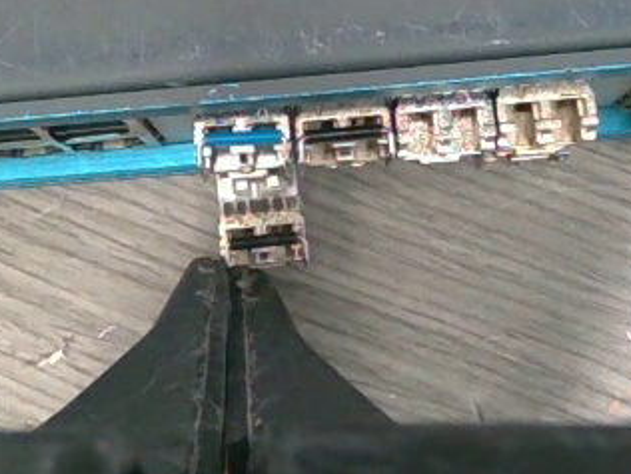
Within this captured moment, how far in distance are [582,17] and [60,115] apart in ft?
0.23

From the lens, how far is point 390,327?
0.15m

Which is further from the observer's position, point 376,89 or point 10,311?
point 10,311

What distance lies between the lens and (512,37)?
113 millimetres

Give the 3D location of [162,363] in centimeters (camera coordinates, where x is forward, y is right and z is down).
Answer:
(10.0, -1.8, 1.4)

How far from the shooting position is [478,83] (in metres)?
0.12

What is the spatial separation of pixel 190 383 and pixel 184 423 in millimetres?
12

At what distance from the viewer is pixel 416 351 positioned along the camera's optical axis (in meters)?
0.15

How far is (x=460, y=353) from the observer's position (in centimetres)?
15.1

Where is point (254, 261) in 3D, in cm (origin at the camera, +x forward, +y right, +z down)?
(13.7, -1.0, 0.4)

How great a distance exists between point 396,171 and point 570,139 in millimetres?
34

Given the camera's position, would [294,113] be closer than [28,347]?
Yes

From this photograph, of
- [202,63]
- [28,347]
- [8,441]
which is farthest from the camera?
[28,347]

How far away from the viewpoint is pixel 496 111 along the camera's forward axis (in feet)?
0.41

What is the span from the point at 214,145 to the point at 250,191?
10 mm

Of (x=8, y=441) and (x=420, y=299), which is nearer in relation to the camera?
(x=8, y=441)

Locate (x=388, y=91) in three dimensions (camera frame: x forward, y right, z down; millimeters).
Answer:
(114, 9, -19)

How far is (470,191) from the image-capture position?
0.15 meters

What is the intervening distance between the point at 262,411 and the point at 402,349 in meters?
0.07

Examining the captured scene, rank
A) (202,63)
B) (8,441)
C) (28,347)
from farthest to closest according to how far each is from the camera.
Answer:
1. (28,347)
2. (202,63)
3. (8,441)

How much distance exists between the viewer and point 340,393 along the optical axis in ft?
0.30

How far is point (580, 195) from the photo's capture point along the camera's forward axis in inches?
6.05

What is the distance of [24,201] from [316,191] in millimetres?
53
